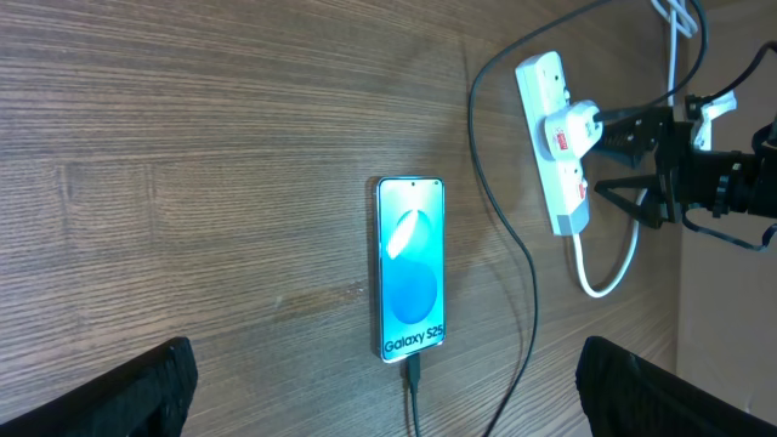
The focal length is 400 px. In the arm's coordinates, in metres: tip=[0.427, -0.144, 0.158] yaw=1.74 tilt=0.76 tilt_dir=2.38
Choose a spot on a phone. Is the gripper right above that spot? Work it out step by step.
Phone: pixel (408, 196)
Where the gripper would land: (208, 267)
Error right in the image: about 0.149 m
Error up in the image: about 0.047 m
Image right, in the arm's axes = (cos(yaw), sin(yaw)) = (cos(1.74), sin(1.74)) = (-0.168, 0.986)
Image up, in the arm's axes = (-sin(yaw), cos(yaw)) = (-0.986, -0.168)
Move = error right * image right + error up * image up = 0.149 * (-0.168, 0.986) + 0.047 * (-0.986, -0.168) = (-0.071, 0.139) m
Goal = tip + move = (0.427, -0.144) + (-0.071, 0.139) = (0.356, -0.005) m
Distance to move = sqrt((-0.071)^2 + 0.139^2) = 0.156 m
Lined up (within 0.02 m)? 0.156 >= 0.02, so no
